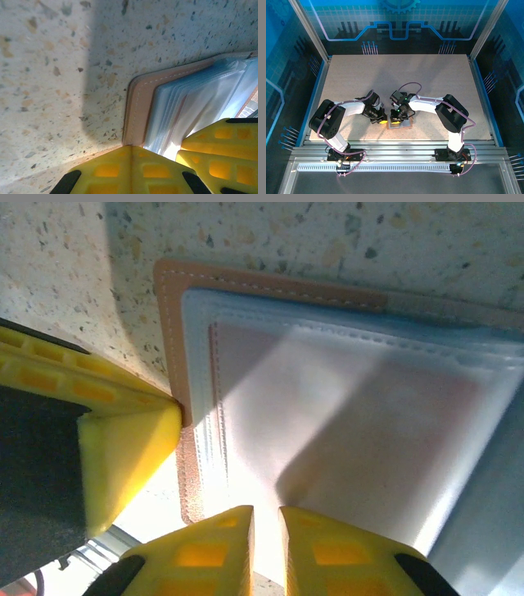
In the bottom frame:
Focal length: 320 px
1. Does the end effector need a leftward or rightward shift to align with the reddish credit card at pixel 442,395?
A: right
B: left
A: right
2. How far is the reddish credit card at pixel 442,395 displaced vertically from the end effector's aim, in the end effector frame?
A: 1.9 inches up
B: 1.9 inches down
A: 1.9 inches up
